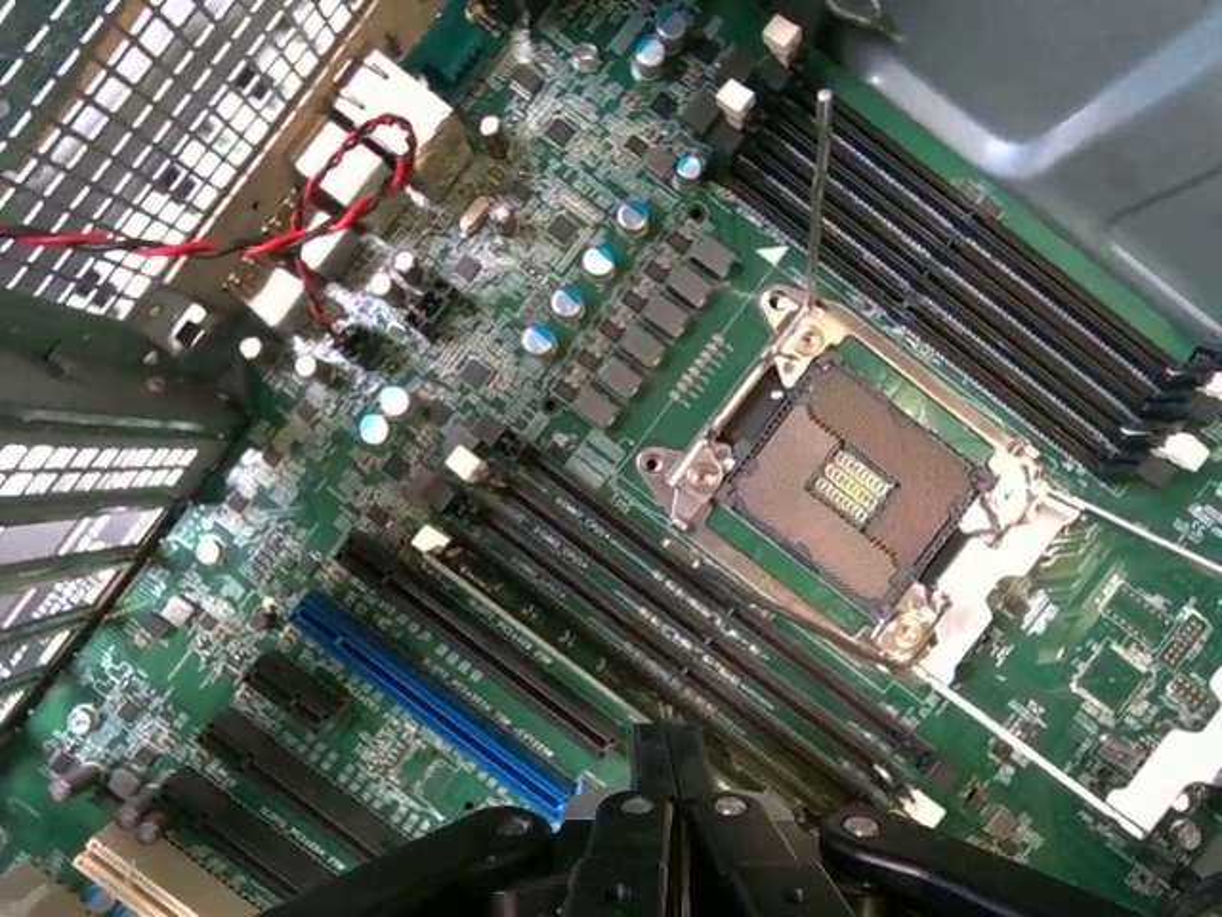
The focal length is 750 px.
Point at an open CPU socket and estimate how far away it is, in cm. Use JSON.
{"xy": [850, 488], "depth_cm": 20.7}
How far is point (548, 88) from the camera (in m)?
0.206
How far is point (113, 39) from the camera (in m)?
0.121
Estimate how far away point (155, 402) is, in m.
0.175
